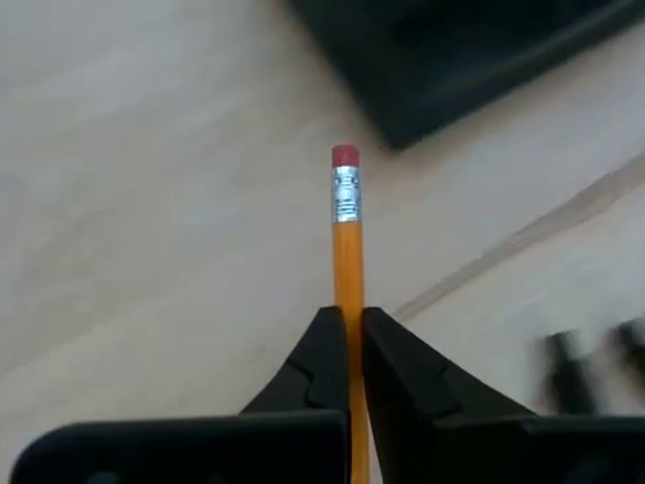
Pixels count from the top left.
Prompt: Given point (462, 174) and the orange pencil seen at (347, 249), return the one farther from the camera.
Response: I'd go with point (462, 174).

Prompt: Could you tell me how far apart the orange pencil seen at (347, 249) and point (462, 174) really are?
Response: They're about 9.8 centimetres apart.

Prompt: Please report the distance between the lens and point (222, 316).
Response: Close to 15.4 centimetres.

